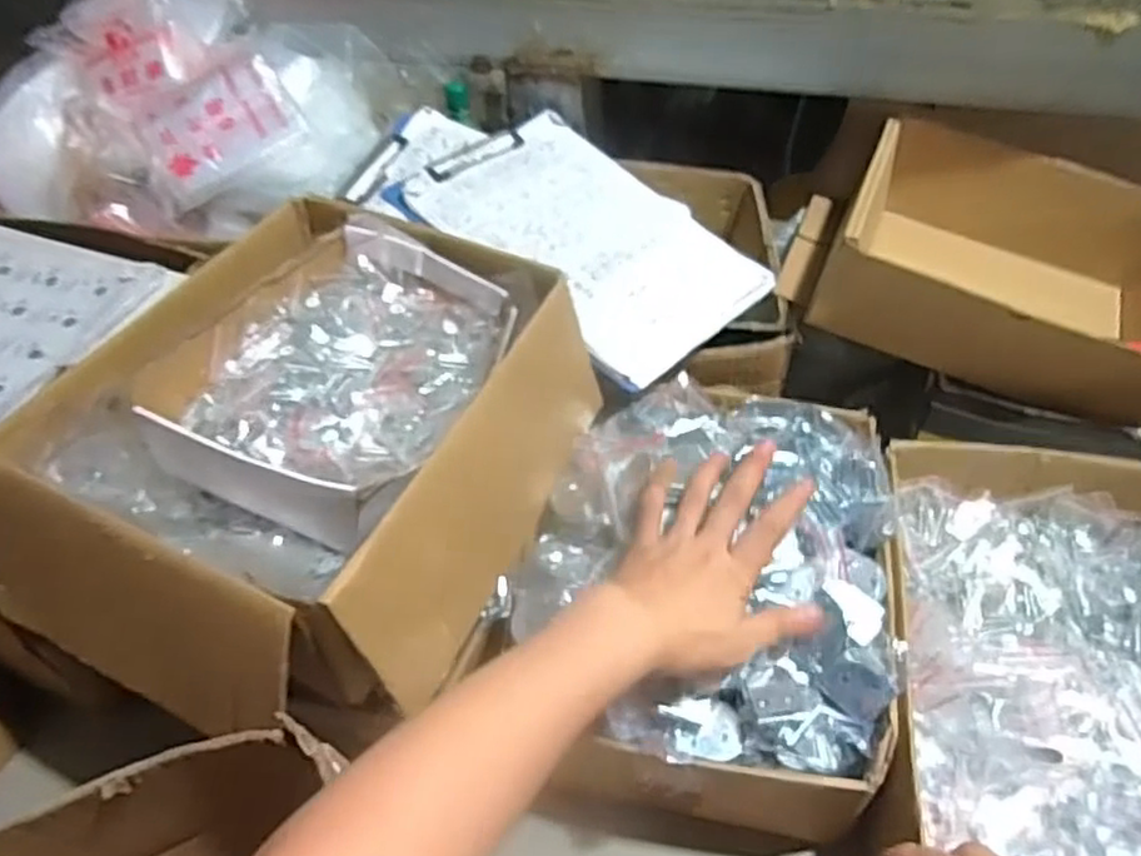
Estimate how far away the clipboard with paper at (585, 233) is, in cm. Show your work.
Edge pixels: (469, 139), (713, 337)
True size ~ 29.0 cm
Size in the image = sqrt((713 - 469)**2 + (337 - 139)**2) = 314 px
Focal length ~ 820 px
Depth = focal length * true size / size in the image = 820 * 29.0 / 314 = 75.7 cm
